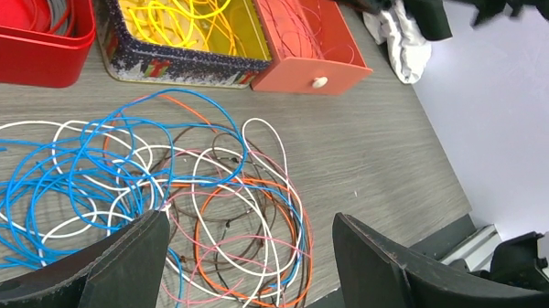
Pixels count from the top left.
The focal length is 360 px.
Quick one: lateral offset from the jaws to the red tray seen at 7,53?
a) left by 17 cm
b) right by 17 cm
a
What's the sideways correction so the jaws line up with the white knob seen at 318,81?
a) left by 9 cm
b) right by 9 cm
b
In the direction the gripper is pointing, how far off is the red tray seen at 7,53?
a) 9 cm
b) 14 cm
b
